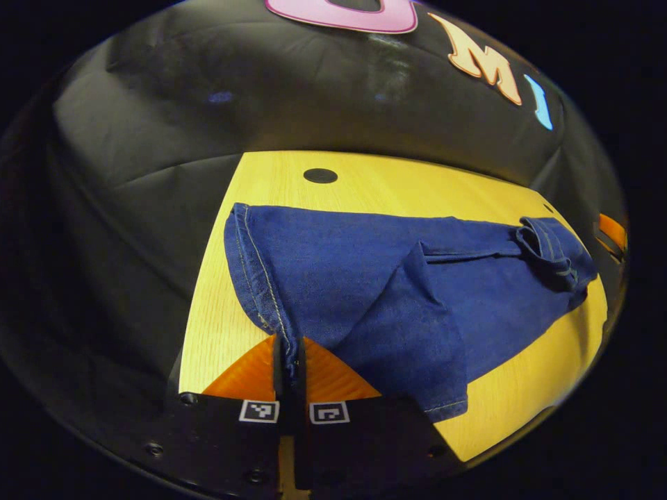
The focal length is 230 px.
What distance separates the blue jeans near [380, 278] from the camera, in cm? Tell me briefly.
The camera is separated from the blue jeans near [380, 278] by 17.3 cm.
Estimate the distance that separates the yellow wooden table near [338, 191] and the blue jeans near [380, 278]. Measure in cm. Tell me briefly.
From the yellow wooden table near [338, 191] to the blue jeans near [380, 278] it is 18.0 cm.
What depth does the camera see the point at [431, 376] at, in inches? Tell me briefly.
The distance from the camera to the point at [431, 376] is 4.4 in.
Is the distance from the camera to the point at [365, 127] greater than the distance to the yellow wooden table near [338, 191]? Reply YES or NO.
YES
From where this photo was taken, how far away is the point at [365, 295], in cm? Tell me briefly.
The point at [365, 295] sits 15.9 cm from the camera.
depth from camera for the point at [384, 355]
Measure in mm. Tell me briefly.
The distance from the camera to the point at [384, 355] is 123 mm.
